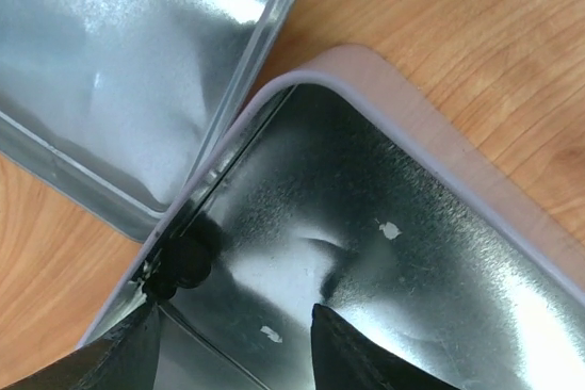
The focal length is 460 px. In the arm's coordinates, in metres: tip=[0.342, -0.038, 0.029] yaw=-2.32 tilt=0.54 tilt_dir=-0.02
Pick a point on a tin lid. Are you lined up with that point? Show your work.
Tin lid: at (97, 85)
Going straight down, the gripper lands at: (249, 294)
Error right in the image: about -0.054 m
Error up in the image: about 0.065 m
Image right, in the arm's axes = (cos(yaw), sin(yaw)) = (cos(-2.32), sin(-2.32)) = (-0.681, -0.732)
Image up, in the arm's axes = (-sin(yaw), cos(yaw)) = (0.732, -0.681)
Move = error right * image right + error up * image up = -0.054 * (-0.681, -0.732) + 0.065 * (0.732, -0.681) = (0.084, -0.005) m
Target = tip + move = (0.342, -0.038) + (0.084, -0.005) = (0.426, -0.043) m
Distance to move = sqrt(0.084^2 + (-0.005)^2) = 0.084 m
Lined up (within 0.02 m)? 0.084 >= 0.02, so no
